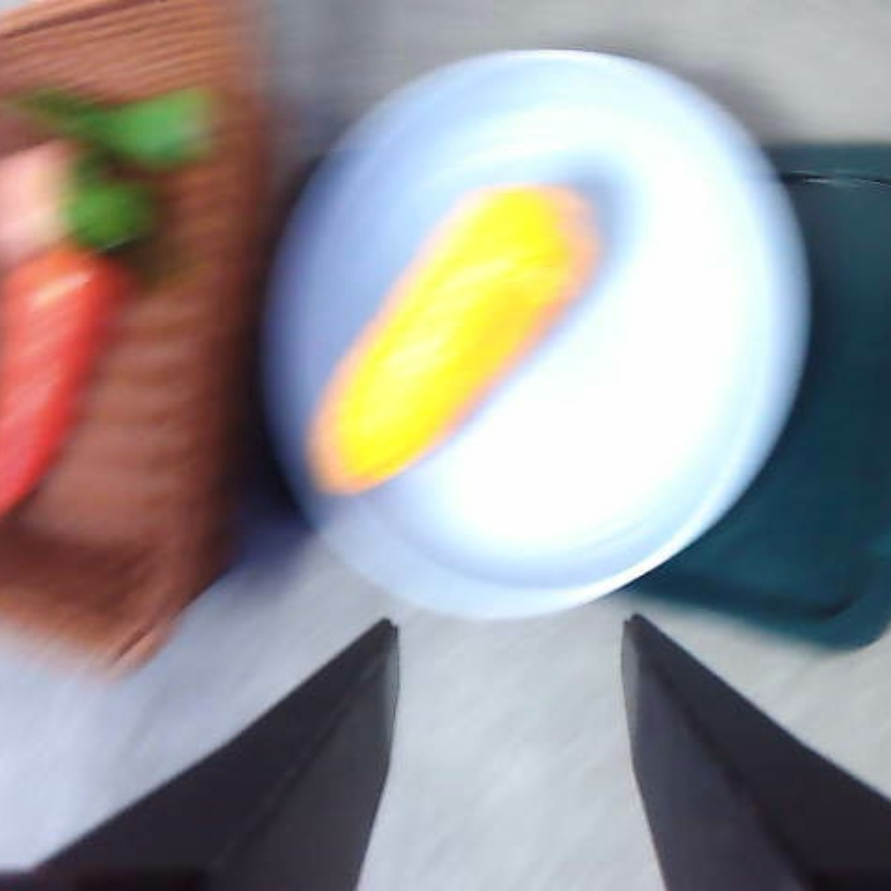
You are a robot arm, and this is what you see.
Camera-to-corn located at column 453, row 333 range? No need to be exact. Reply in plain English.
11 inches.
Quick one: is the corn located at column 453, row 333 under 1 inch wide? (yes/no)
No
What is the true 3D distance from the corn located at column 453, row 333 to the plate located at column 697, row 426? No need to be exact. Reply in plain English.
Around 3 inches, point to point.
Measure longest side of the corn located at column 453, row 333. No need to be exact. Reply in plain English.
Maybe 5 inches.
